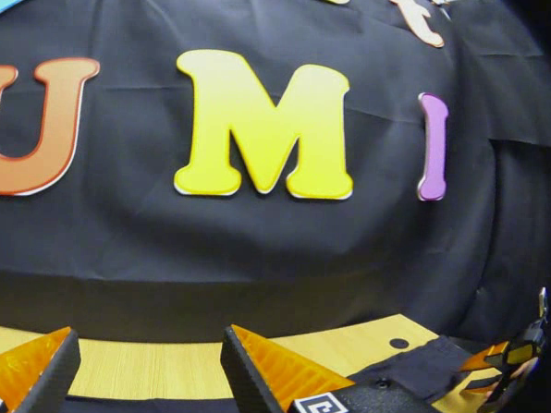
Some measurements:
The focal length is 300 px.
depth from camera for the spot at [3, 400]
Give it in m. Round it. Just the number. 0.04
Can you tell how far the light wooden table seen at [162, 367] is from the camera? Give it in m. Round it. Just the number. 0.44
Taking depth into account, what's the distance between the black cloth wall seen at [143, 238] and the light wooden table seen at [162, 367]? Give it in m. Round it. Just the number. 0.28
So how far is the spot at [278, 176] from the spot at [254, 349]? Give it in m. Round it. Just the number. 0.43
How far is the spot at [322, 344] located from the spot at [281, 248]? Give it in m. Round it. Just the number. 0.29
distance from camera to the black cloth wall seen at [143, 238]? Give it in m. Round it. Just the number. 0.44
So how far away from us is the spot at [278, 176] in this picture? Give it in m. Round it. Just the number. 0.53
